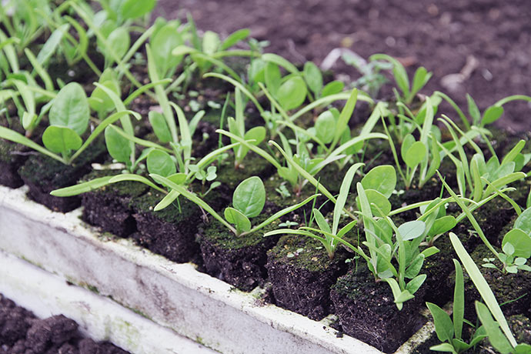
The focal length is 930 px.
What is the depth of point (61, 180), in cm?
53.3
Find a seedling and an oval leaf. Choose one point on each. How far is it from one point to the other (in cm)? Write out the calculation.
Seedling: at (239, 208), depth ≈ 48.1 cm
Oval leaf: at (71, 108), depth ≈ 52.9 cm
Difference in the image plane ≈ 11.2 cm
Depth difference = 52.9 − 48.1 = 4.8 cm
Total distance = √(difference in the image plane² + depth difference²) = √(11.2² + 4.8²) = 12.2 cm
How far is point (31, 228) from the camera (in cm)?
54.3
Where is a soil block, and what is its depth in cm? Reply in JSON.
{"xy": [58, 177], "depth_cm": 53.3}
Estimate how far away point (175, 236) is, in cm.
49.6
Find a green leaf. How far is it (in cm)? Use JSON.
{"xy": [482, 286], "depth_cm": 41.9}
